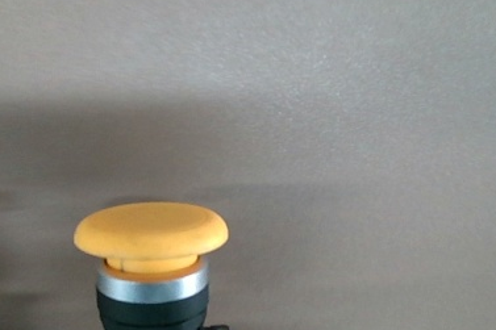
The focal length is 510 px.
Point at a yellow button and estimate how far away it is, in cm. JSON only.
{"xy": [141, 238], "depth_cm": 12.9}
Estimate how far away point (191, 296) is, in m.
0.131
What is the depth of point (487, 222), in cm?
18.4
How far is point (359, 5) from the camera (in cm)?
16.7
